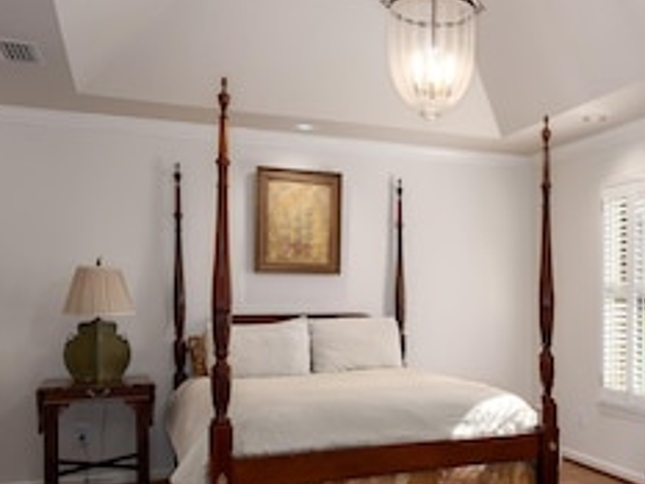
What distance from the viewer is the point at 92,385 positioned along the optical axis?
4859 millimetres

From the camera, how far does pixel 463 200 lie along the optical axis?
20.0 ft

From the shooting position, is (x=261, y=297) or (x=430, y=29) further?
(x=261, y=297)

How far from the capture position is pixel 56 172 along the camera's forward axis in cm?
542

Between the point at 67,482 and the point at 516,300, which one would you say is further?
the point at 516,300

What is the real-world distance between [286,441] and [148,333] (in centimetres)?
228

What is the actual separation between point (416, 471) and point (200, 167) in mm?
2919

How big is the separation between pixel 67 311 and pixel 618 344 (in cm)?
352

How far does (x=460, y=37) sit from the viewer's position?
10.5 feet

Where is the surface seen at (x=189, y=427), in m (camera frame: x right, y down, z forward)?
(-0.63, 0.96, 4.04)

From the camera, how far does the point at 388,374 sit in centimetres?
484

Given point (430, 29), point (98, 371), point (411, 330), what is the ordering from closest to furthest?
point (430, 29) < point (98, 371) < point (411, 330)

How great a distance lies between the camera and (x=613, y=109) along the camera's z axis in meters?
4.60

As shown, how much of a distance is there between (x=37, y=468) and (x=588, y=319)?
3805mm

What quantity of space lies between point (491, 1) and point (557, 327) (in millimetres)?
2529

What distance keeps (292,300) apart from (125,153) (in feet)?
4.76

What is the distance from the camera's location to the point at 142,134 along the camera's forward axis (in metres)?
5.57

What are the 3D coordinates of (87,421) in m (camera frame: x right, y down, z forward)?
(-1.43, 1.17, 5.22)

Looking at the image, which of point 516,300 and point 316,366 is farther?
point 516,300

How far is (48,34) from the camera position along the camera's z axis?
3.91m

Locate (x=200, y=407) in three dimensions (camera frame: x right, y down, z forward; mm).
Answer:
(-579, 864, 4072)

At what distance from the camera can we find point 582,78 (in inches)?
172

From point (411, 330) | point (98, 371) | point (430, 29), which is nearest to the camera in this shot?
point (430, 29)
